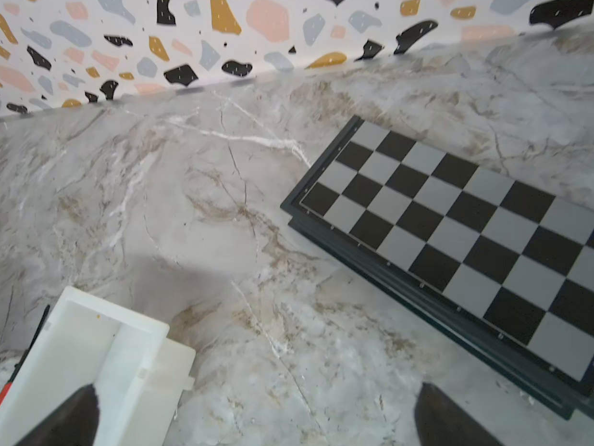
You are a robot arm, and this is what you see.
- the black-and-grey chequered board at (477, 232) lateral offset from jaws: right: 16.8 cm
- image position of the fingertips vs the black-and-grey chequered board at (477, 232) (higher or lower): lower
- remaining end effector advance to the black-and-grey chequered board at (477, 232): 15.8 cm
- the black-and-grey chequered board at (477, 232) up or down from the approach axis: down
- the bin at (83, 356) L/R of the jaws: left
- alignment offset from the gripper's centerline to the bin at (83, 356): left: 17.4 cm, down: 16.8 cm
